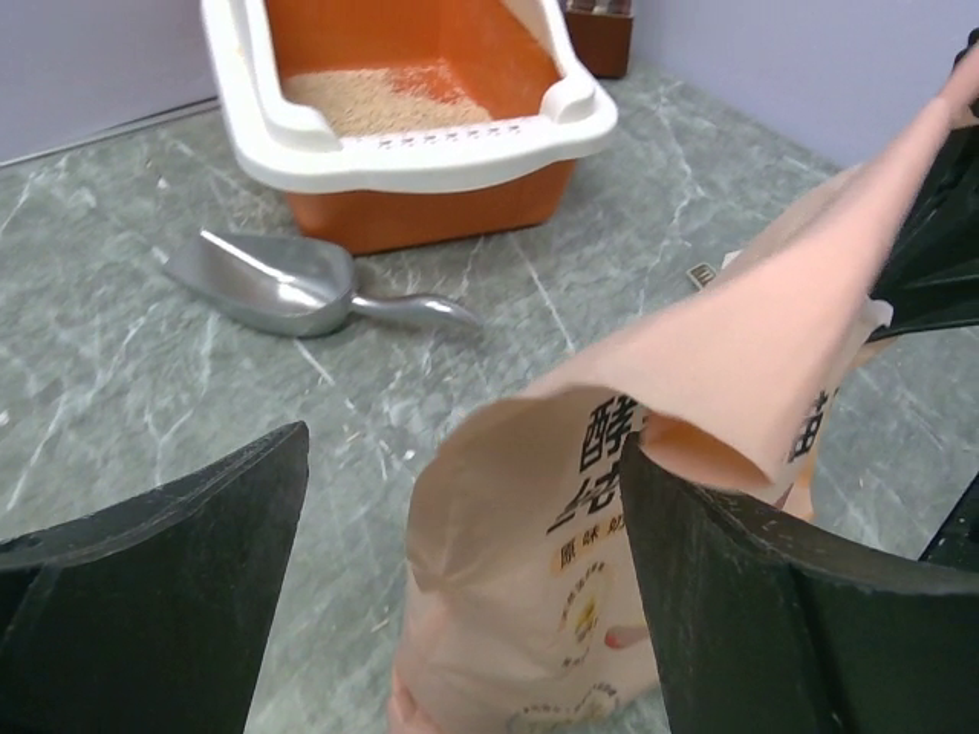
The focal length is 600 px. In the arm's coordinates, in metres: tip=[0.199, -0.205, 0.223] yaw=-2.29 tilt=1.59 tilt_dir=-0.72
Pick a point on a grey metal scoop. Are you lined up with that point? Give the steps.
Grey metal scoop: at (286, 286)
Where the gripper would land, going straight down: (434, 666)
Offset right in the image ≈ -0.127 m
Offset up in the image ≈ 0.249 m
Image right, in the arm's axes = (cos(yaw), sin(yaw)) = (cos(-2.29), sin(-2.29)) = (-0.659, -0.752)
Image up, in the arm's axes = (-sin(yaw), cos(yaw)) = (0.752, -0.659)
Move = offset right × image right + offset up × image up = -0.127 × (-0.659, -0.752) + 0.249 × (0.752, -0.659) = (0.271, -0.069) m
Target = tip + move = (0.199, -0.205) + (0.271, -0.069) = (0.470, -0.274) m
Distance to move = √(0.271² + (-0.069)²) = 0.280 m
Lined up (within 0.02 m)? 0.280 ≥ 0.02, so no
